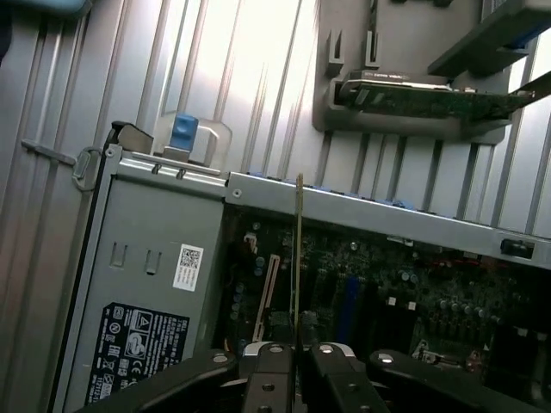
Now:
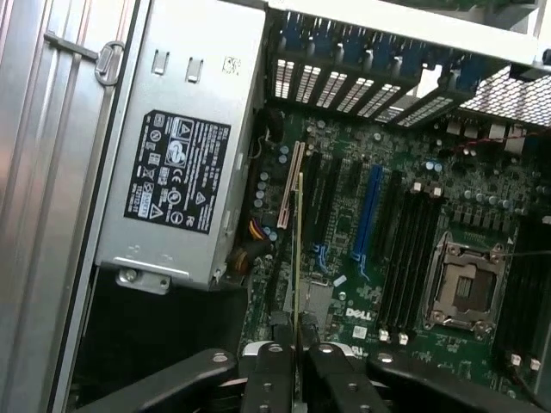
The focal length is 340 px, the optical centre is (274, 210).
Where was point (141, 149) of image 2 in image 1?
[101, 341]
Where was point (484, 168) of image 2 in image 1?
[460, 276]
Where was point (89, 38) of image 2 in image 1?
[66, 144]
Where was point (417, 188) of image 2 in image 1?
[392, 303]
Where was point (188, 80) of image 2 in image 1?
[146, 272]
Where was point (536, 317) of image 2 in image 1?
out of view
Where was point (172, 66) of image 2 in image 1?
[130, 259]
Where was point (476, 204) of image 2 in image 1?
[452, 312]
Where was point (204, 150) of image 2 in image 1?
[163, 342]
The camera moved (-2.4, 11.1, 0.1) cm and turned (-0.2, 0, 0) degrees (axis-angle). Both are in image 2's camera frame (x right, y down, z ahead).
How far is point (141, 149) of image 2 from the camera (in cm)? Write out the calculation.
Match in image 1: (101, 341)
Lens distortion: small
Without the rotation = (101, 341) rotated by (0.2, 0, 0) degrees = (101, 340)
Disparity in y = 340 - 149 = 191 px
Pixels from centre = 340 - 210 = 130 px
Depth = (focal length * move down - pixels from centre * move ahead) / disparity = (340 * 11.1 - 130 * 0.1) / 191 = (3774 - 13) / 191 = 3761 / 191 = 19.7 cm
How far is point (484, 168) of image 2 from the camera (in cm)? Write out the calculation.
Match in image 1: (460, 276)
Lens distortion: small
Without the rotation = (460, 276) rotated by (0.2, 0, 0) degrees = (460, 275)
Disparity in y = 275 - 168 = 107 px
Pixels from centre = 275 - 210 = 65 px
Depth = (focal length * move down - pixels from centre * move ahead) / disparity = (340 * 11.1 - 65 * 0.1) / 107 = (3774 - 6.5) / 107 = 3767.5 / 107 = 35.2 cm
